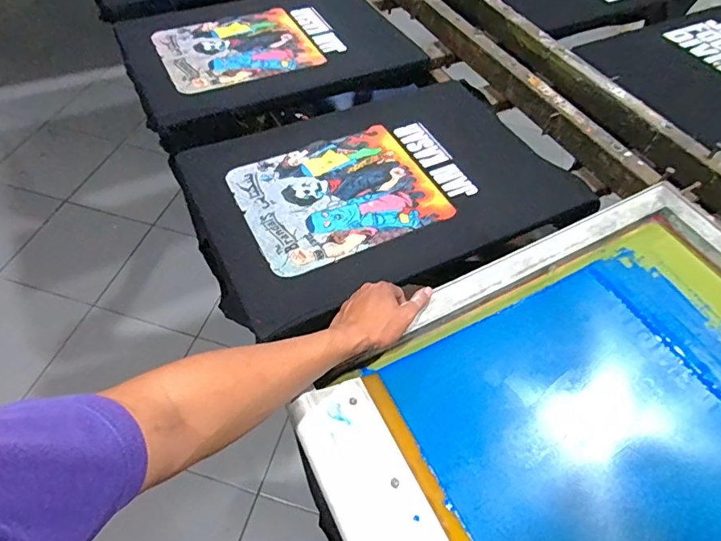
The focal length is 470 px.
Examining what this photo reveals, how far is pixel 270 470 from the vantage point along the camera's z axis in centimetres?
136.4

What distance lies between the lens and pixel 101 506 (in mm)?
263

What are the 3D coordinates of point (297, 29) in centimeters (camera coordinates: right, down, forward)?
(-14.4, -55.1, 107.6)

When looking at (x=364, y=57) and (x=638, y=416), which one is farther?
(x=364, y=57)

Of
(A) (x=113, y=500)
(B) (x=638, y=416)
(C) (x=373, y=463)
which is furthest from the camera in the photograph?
(B) (x=638, y=416)

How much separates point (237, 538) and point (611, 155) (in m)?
1.298

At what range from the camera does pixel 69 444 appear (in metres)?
0.252

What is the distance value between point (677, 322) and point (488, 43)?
735mm

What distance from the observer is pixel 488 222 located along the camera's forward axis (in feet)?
2.492

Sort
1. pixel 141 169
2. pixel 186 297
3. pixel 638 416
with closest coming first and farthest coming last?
pixel 638 416, pixel 186 297, pixel 141 169

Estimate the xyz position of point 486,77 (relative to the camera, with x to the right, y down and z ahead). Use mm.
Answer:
(277, -423, 1033)

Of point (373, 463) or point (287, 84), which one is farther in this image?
point (287, 84)

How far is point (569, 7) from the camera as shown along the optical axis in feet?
4.396

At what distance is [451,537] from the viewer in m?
0.486

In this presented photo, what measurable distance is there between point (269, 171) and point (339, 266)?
0.237 metres

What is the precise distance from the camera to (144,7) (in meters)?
1.133

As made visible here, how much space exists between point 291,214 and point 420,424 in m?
0.380

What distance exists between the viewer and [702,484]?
521 millimetres

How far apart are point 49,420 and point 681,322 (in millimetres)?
712

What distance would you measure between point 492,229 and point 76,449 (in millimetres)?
639

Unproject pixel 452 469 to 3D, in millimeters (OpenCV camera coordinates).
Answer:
(105, 228, 537)

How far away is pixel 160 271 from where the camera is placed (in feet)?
5.900

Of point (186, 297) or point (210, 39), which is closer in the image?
point (210, 39)
